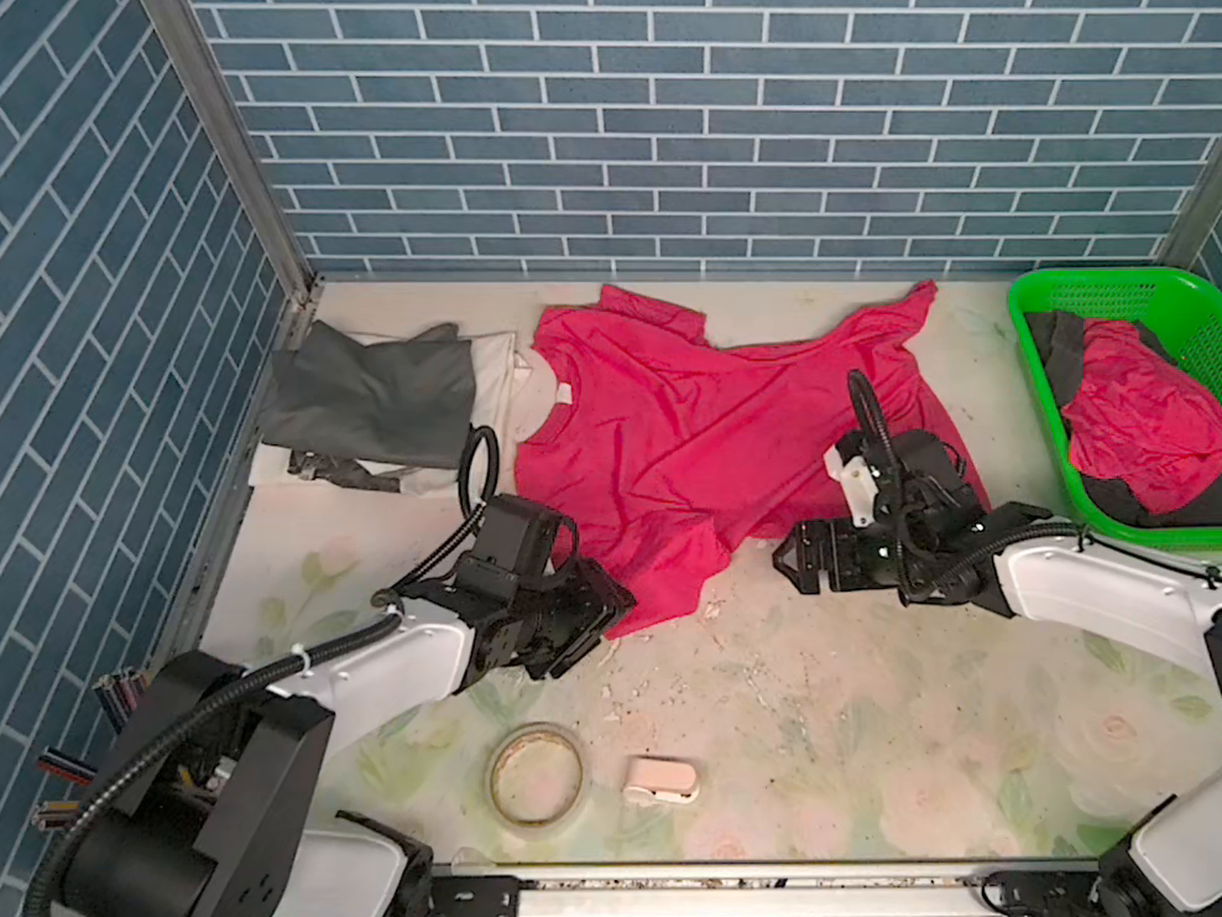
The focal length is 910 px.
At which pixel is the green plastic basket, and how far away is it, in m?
(1139, 380), 1.019 m
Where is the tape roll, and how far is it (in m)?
(537, 771), 0.835 m
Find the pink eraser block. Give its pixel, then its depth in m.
(652, 779), 0.806 m
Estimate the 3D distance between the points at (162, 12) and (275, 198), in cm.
26.6
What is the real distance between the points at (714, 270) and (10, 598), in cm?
85.1
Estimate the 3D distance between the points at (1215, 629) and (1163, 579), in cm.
5.4
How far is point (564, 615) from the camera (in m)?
0.796
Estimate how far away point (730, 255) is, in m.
1.251
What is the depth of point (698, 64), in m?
1.023
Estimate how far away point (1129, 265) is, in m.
1.244
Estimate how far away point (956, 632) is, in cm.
92.6
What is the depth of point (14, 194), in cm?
75.2
